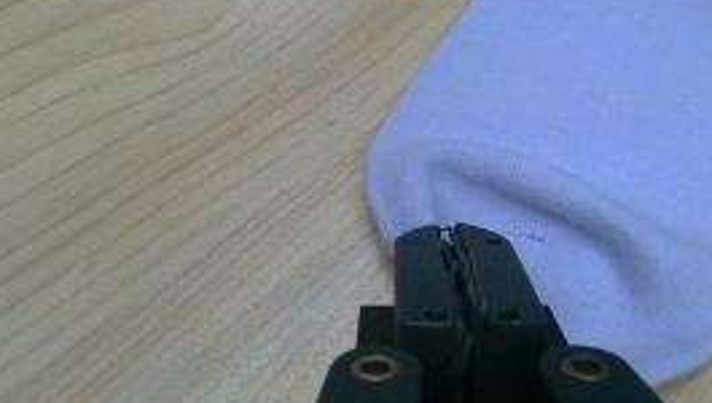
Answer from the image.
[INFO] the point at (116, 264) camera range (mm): 117
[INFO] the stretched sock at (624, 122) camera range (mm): 128
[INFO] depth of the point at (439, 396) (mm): 74
